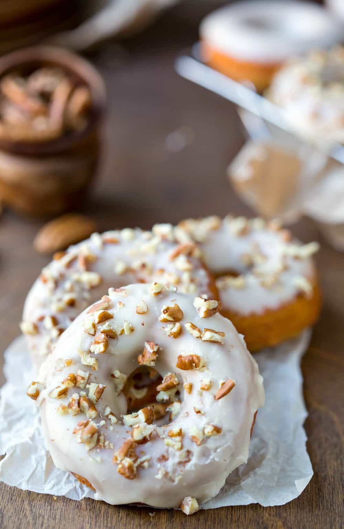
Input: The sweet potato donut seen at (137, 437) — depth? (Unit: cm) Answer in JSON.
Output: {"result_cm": 29}
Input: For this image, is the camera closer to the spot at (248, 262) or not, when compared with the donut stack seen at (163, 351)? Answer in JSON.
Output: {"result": false}
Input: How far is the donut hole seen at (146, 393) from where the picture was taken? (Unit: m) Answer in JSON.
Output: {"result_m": 0.33}
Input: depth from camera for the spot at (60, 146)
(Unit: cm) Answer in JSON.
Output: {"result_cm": 42}
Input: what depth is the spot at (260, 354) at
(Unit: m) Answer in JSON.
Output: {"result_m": 0.37}
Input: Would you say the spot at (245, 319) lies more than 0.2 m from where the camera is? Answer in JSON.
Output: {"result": true}
